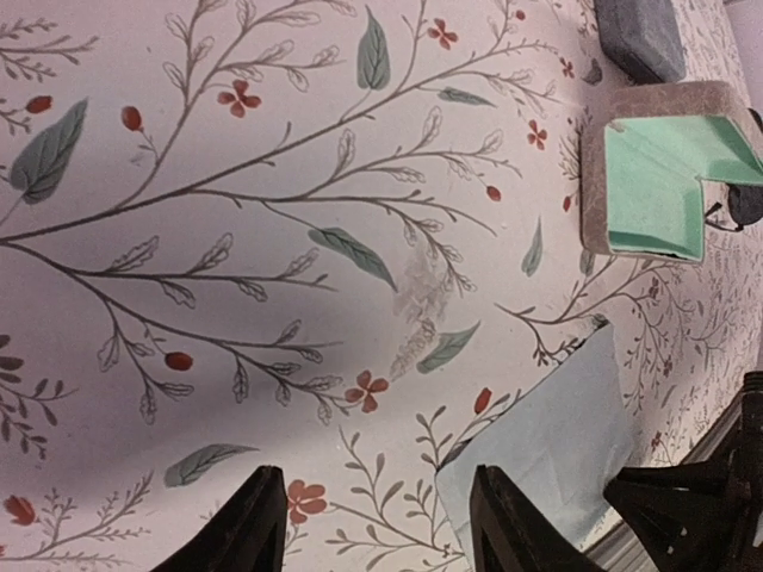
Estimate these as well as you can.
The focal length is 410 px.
Am I, at my fingertips, closer than 30 centimetres to the light blue cloth at (563, 441)? (Y/N)
Answer: Y
